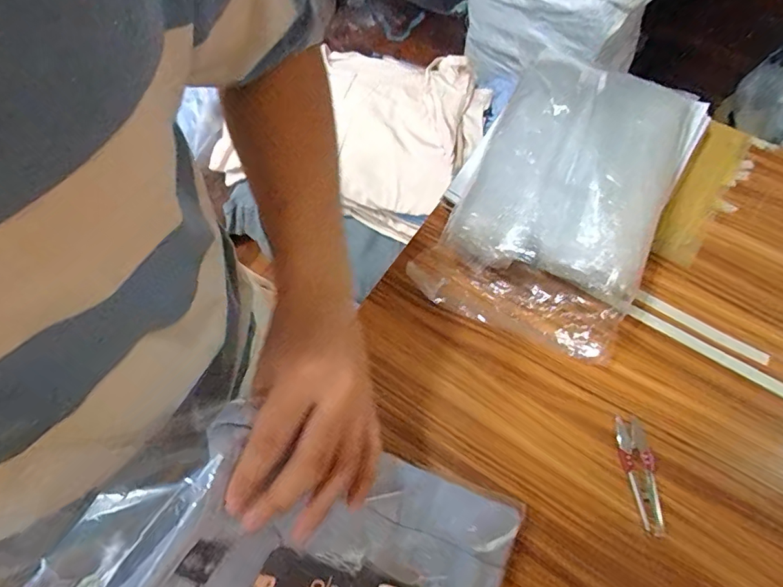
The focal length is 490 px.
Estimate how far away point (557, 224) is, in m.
0.460
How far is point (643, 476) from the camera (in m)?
0.429
